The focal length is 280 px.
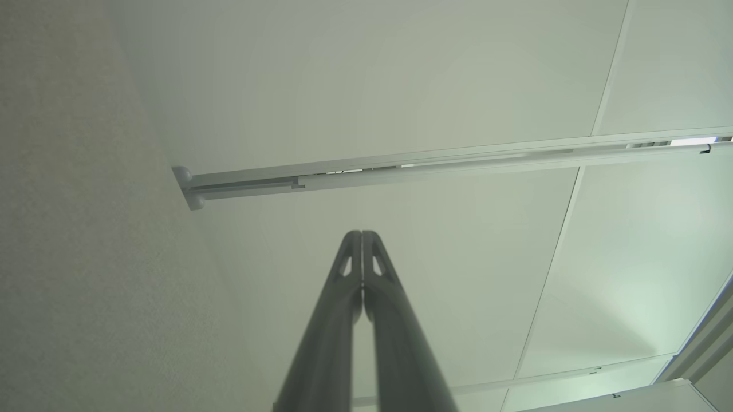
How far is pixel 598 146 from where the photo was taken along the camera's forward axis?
73.8 centimetres

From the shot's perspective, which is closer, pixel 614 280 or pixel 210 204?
pixel 210 204

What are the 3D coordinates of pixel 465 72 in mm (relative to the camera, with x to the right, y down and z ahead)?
(221, -325, 624)

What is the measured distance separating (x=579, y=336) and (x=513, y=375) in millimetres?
309

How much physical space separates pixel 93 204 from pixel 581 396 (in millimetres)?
1912

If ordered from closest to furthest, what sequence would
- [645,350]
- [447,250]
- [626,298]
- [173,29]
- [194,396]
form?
[194,396]
[173,29]
[447,250]
[626,298]
[645,350]

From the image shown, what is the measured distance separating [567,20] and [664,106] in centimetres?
38.8

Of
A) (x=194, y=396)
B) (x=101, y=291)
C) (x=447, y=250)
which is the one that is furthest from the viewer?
(x=447, y=250)

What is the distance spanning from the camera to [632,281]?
0.979m

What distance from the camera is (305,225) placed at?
77.9cm

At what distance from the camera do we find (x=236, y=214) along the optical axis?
0.749 metres

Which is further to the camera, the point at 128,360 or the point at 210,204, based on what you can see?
the point at 210,204

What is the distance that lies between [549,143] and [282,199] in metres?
0.712

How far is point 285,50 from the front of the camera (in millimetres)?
573

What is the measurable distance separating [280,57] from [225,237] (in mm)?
489

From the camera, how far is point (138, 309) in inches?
11.41

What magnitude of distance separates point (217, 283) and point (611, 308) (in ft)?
4.385

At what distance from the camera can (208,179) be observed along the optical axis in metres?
0.692

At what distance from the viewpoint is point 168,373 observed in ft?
1.044

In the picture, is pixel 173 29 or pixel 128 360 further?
pixel 173 29

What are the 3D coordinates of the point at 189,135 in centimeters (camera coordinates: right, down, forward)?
(-40.9, -18.7, 63.4)

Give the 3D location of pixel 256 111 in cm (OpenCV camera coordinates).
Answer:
(-24.8, -23.6, 62.5)

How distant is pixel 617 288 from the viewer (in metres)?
0.989
